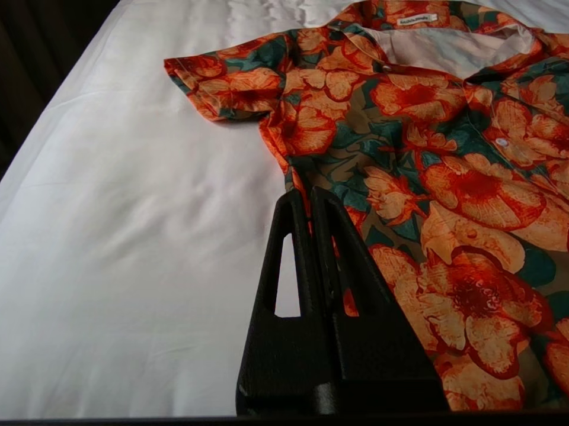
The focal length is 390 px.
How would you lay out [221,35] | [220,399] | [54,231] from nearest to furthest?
[220,399] < [54,231] < [221,35]

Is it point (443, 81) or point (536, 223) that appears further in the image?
point (443, 81)

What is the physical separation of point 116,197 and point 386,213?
0.242m

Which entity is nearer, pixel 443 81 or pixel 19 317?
pixel 19 317

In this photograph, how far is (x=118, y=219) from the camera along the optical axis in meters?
0.328

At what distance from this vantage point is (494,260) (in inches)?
12.61

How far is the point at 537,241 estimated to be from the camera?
13.15 inches

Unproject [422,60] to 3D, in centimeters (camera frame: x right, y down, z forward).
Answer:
(20.2, -22.3, 57.1)

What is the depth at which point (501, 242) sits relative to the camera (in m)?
0.327

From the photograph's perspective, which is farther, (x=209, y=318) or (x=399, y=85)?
(x=399, y=85)

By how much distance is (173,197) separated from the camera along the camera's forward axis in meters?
0.349

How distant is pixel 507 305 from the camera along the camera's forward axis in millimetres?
301

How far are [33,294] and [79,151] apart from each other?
166 millimetres

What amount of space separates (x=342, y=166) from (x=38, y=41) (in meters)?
1.533

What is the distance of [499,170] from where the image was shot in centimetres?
39.6

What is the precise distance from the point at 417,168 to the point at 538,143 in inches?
5.90

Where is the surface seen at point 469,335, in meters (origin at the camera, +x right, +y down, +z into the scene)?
(0.136, 0.090, 0.284)

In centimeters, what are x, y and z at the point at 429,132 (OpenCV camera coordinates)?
(16.0, -8.9, 43.3)

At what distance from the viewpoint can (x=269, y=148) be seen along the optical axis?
0.394 metres

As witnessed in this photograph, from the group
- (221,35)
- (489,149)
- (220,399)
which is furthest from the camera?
(221,35)

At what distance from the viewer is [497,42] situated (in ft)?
1.992

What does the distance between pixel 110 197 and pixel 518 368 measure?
1.157 feet

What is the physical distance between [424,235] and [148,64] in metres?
0.422
